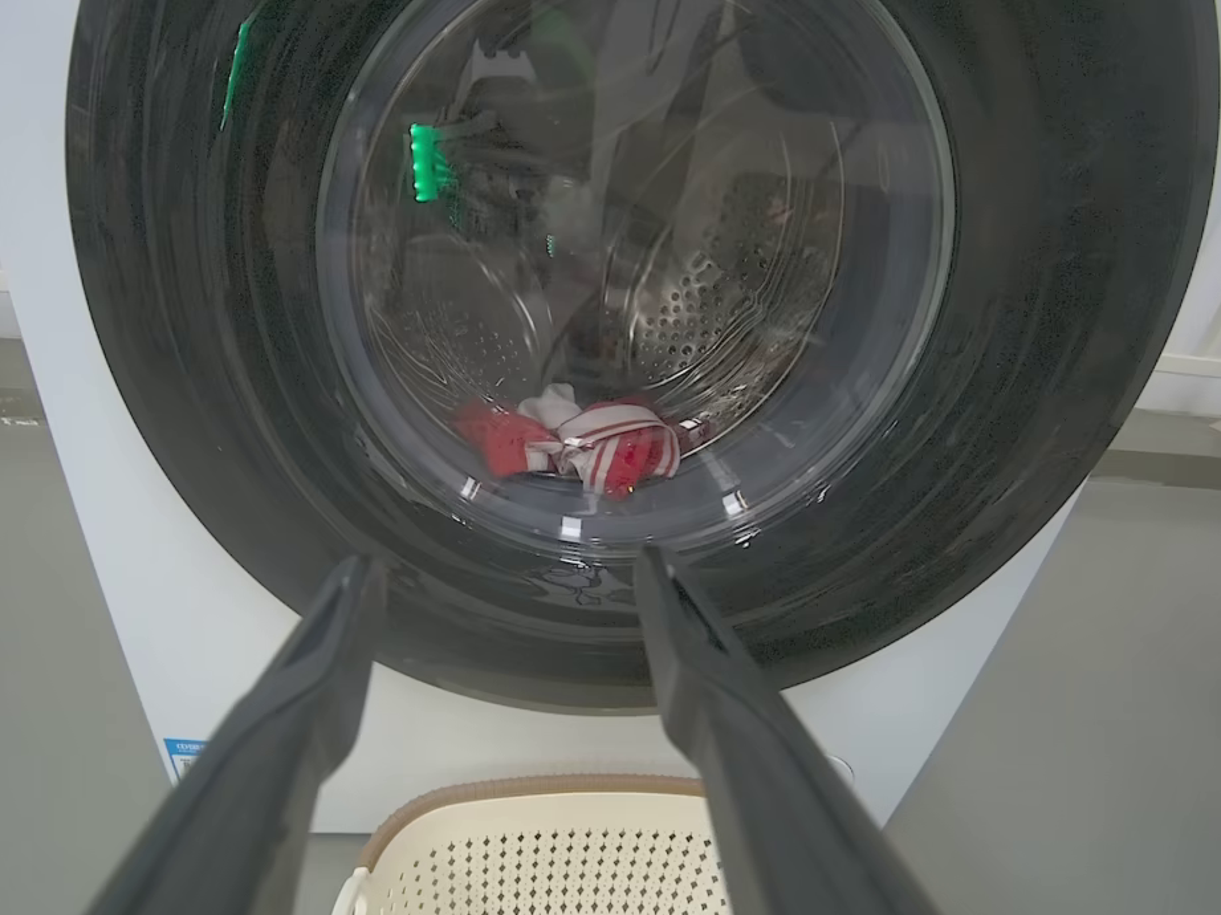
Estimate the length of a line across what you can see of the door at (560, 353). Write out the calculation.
Actual span ~ 44.2 cm
Edge pixels: (105, 353), (1160, 353)
Span in pixels = 1160 - 105 = 1055 px
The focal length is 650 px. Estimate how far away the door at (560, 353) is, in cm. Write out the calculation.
Depth = focal length * actual span / span in pixels = 650 * 44.2 / 1055 = 27.2 cm
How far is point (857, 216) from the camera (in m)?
0.302
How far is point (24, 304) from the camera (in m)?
0.275
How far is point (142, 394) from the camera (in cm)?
27.0
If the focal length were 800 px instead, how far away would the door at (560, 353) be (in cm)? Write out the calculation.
Depth = focal length * actual span / span in pixels = 800 * 44.2 / 1055 = 33.5 cm
